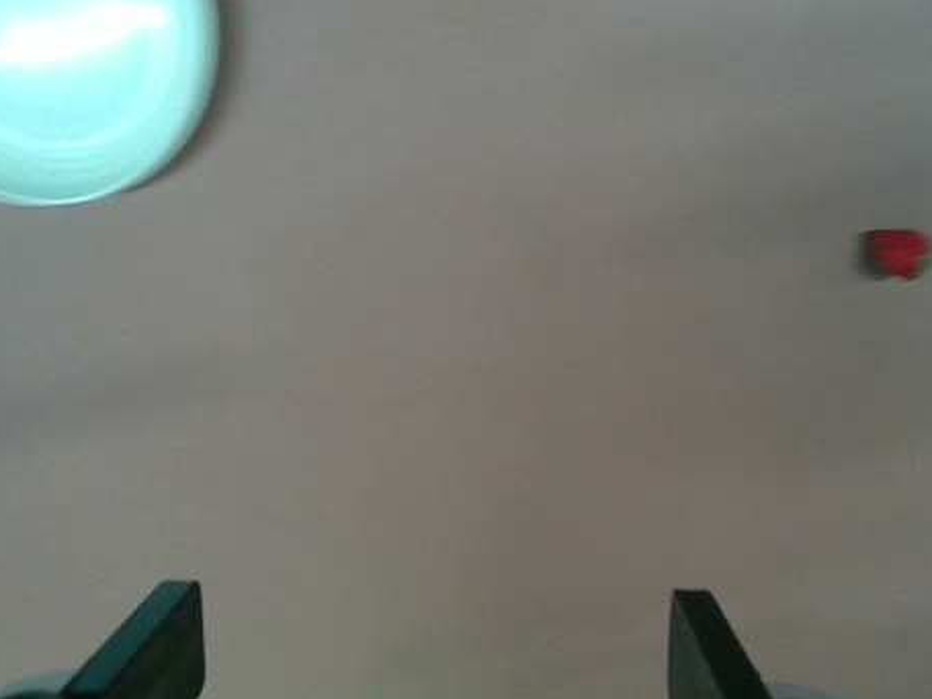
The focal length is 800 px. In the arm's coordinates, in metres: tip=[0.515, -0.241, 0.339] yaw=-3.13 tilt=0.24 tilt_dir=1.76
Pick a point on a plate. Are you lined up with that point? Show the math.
Plate: at (23, 7)
Going straight down, the gripper lands at: (446, 257)
Gap right in the picture: about -0.225 m
Gap up in the picture: about 0.148 m
Picture right, in the arm's axes = (cos(yaw), sin(yaw)) = (cos(-3.13), sin(-3.13)) = (-1.000, -0.012)
Picture up, in the arm's axes = (-sin(yaw), cos(yaw)) = (0.012, -1.000)
Move = gap right * picture right + gap up * picture up = -0.225 * (-1.000, -0.012) + 0.148 * (0.012, -1.000) = (0.227, -0.145) m
Goal = tip + move = (0.515, -0.241) + (0.227, -0.145) = (0.742, -0.386) m
Length of the move = sqrt(0.227^2 + (-0.145)^2) = 0.269 m
Lined up (within 0.02 m)? 0.269 >= 0.02, so no
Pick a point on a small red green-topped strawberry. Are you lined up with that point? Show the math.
Small red green-topped strawberry: at (894, 251)
Going straight down, the gripper lands at: (446, 257)
Gap right in the picture: about 0.274 m
Gap up in the picture: about 0.002 m
Picture right, in the arm's axes = (cos(yaw), sin(yaw)) = (cos(-3.13), sin(-3.13)) = (-1.000, -0.012)
Picture up, in the arm's axes = (-sin(yaw), cos(yaw)) = (0.012, -1.000)
Move = gap right * picture right + gap up * picture up = 0.274 * (-1.000, -0.012) + 0.002 * (0.012, -1.000) = (-0.274, -0.005) m
Goal = tip + move = (0.515, -0.241) + (-0.274, -0.005) = (0.241, -0.246) m
Length of the move = sqrt((-0.274)^2 + (-0.005)^2) = 0.274 m
Lined up (within 0.02 m)? 0.274 >= 0.02, so no
